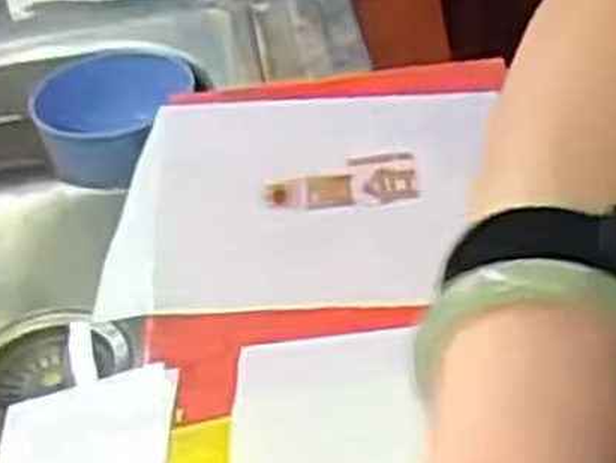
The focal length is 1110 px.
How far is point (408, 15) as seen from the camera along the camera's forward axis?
120.3cm

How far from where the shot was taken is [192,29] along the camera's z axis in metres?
0.840

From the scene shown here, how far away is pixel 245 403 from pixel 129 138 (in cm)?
31.7

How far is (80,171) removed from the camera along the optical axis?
804 millimetres

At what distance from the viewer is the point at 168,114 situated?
0.687 meters

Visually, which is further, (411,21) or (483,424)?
(411,21)

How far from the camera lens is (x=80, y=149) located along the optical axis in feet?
2.579

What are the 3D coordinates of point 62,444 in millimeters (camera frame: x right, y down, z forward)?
(-114, 99, 525)

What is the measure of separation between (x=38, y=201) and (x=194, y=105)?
0.168 metres

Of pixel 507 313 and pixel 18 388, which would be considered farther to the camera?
pixel 18 388

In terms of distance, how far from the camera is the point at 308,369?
0.532 m

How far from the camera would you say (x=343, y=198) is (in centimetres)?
64.0

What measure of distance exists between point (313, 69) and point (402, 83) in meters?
0.099

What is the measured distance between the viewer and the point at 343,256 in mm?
626

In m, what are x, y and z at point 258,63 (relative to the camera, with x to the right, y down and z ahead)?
(-0.034, -0.120, 0.823)

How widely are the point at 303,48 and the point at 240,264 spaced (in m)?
0.246

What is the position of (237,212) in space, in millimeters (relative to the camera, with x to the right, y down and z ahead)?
(-38, -10, 623)

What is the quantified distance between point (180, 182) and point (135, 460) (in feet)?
0.588

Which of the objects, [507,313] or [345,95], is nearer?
[507,313]

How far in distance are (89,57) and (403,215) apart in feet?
1.100

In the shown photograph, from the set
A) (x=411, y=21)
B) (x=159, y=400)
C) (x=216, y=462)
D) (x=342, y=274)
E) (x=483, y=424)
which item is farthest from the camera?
(x=411, y=21)

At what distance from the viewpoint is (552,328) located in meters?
0.275

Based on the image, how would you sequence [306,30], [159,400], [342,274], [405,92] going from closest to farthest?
[159,400] < [342,274] < [405,92] < [306,30]
